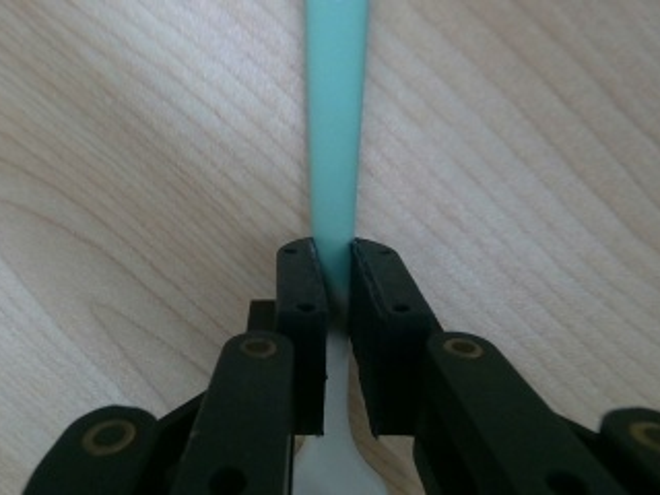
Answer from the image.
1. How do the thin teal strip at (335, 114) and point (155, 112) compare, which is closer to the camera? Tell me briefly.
The nearer one is the thin teal strip at (335, 114).
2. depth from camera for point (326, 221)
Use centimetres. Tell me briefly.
9.6 cm, roughly.
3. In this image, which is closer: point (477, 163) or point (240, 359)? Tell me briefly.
It looks like point (240, 359) is nearer.
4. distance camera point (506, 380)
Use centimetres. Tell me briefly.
Approximately 6.4 cm.
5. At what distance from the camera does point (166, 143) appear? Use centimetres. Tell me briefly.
10.9 cm.
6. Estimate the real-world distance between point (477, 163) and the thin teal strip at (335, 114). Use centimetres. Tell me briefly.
It's about 4.8 cm.
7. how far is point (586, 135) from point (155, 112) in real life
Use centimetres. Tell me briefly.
That's roughly 10.8 cm.
